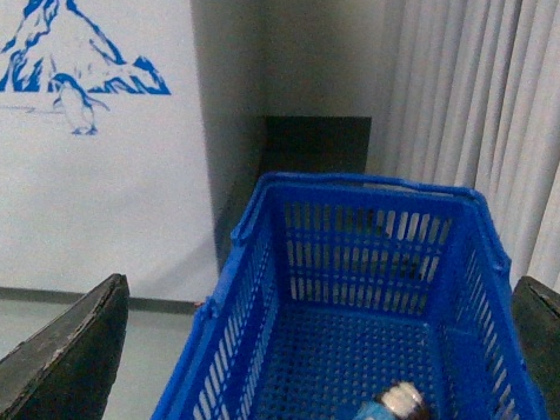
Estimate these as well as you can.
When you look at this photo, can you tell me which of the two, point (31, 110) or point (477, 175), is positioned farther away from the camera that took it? point (477, 175)
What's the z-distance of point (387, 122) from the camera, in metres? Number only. 1.059
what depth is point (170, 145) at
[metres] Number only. 0.584
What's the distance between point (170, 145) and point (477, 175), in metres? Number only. 0.446
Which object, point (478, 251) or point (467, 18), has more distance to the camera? point (467, 18)
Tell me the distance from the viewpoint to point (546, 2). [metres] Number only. 0.431
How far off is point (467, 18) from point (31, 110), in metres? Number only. 0.570
